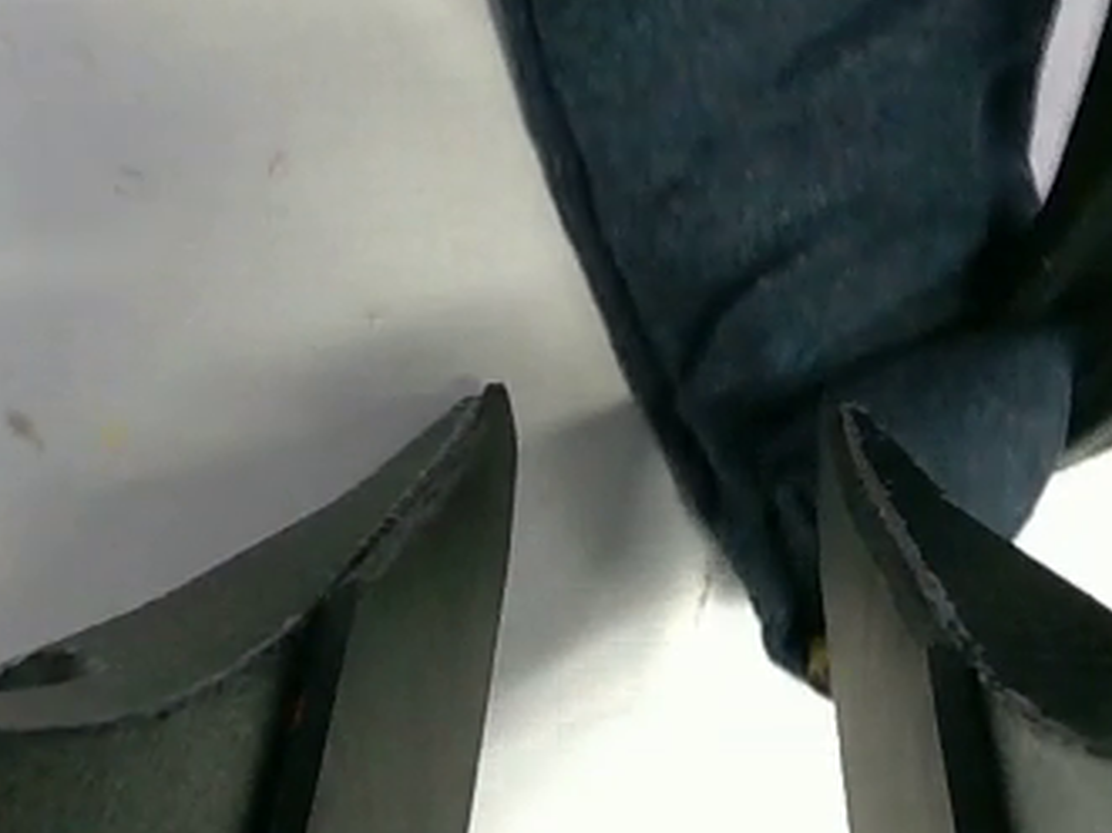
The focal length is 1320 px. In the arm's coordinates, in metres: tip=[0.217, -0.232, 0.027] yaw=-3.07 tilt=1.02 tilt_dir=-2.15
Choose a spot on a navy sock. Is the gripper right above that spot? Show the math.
Navy sock: at (774, 11)
Going straight down, the gripper lands at: (564, 402)
Gap right in the image ≈ 0.026 m
Gap up in the image ≈ 0.048 m
Image right, in the arm's axes = (cos(yaw), sin(yaw)) = (cos(-3.07), sin(-3.07)) = (-0.997, -0.072)
Image up, in the arm's axes = (-sin(yaw), cos(yaw)) = (0.072, -0.997)
Move = gap right · image right + gap up · image up = 0.026 · (-0.997, -0.072) + 0.048 · (0.072, -0.997) = (-0.022, -0.050) m
Target = tip + move = (0.217, -0.232) + (-0.022, -0.050) = (0.195, -0.282) m
Distance to move = √((-0.022)² + (-0.050)²) = 0.055 m
Lined up (within 0.02 m)? 0.055 ≥ 0.02, so no
